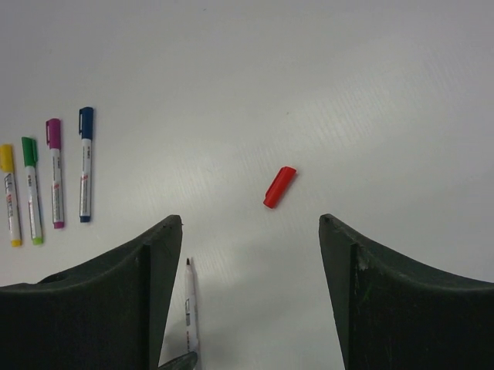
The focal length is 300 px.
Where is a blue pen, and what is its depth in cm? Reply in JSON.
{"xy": [86, 113], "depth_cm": 36.4}
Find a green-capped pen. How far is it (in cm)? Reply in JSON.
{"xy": [29, 148], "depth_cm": 38.8}
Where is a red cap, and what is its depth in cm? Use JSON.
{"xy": [285, 175], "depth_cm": 27.4}
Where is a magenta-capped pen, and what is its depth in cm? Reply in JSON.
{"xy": [54, 125], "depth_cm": 37.9}
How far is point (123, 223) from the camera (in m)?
0.334
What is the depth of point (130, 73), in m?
0.362
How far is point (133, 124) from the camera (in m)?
0.349
